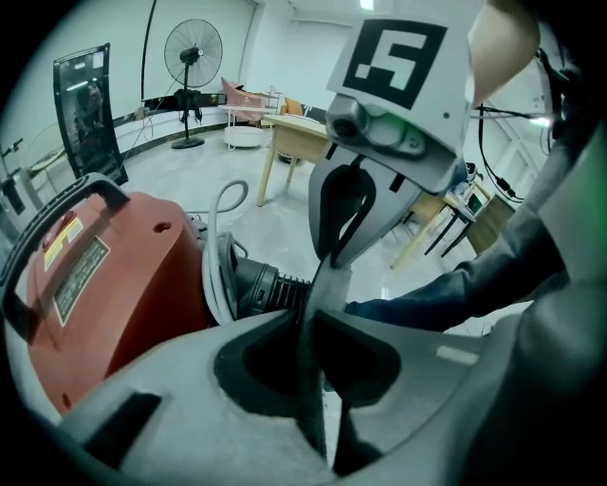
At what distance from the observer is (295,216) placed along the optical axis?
81.4 cm

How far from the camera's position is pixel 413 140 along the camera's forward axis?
0.068 m

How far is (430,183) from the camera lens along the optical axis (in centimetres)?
7.1

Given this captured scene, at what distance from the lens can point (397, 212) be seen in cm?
9.2

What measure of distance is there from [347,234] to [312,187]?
0.060 meters

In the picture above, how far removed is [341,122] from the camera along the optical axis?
0.082 meters

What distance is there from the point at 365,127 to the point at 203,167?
1.343 metres

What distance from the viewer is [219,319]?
8.7 centimetres

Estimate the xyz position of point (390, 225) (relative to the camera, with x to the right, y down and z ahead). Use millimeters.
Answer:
(67, -10, 101)

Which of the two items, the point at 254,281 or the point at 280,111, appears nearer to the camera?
the point at 254,281

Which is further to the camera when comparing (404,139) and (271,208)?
(271,208)

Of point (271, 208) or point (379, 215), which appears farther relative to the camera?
point (271, 208)

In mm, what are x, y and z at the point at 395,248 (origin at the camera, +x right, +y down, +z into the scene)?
(624, 66, 868)

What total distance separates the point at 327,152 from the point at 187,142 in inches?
81.84

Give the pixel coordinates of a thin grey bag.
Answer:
(329, 283)

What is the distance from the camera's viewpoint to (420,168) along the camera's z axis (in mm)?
73

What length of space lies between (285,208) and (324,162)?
0.737 meters

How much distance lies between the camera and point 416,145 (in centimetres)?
6.8
